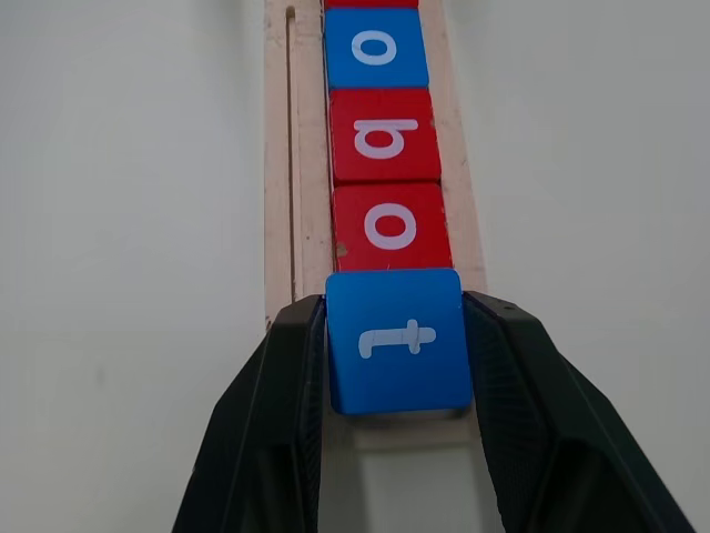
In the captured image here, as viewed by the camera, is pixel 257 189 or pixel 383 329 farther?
pixel 257 189

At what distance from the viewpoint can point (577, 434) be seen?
0.060 metres

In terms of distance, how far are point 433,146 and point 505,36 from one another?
0.074 meters

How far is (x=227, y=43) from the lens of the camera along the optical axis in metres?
0.158

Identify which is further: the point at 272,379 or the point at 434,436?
the point at 434,436

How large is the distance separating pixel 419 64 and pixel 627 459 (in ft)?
0.376

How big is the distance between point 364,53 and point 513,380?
0.347 ft

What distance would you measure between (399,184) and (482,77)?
6.9 cm

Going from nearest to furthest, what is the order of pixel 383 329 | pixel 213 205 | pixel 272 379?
pixel 272 379
pixel 383 329
pixel 213 205

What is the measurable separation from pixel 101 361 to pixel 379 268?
7.8 centimetres

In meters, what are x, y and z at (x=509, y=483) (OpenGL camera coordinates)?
(0.027, -0.036, -0.071)

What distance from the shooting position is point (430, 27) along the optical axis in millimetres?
143

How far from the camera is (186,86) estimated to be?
151 millimetres

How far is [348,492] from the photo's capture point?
10.2 cm

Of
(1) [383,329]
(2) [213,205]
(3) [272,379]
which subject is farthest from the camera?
(2) [213,205]

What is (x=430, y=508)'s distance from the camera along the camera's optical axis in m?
0.101

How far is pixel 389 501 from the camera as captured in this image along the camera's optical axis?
101 mm

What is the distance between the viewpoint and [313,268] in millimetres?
116

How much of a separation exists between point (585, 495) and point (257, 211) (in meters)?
0.109

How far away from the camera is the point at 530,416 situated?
0.064 m

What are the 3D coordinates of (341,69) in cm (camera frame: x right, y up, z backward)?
(-0.2, 5.8, -13.1)

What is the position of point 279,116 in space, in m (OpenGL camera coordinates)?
(-0.021, 0.045, -0.133)

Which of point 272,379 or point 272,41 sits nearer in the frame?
point 272,379
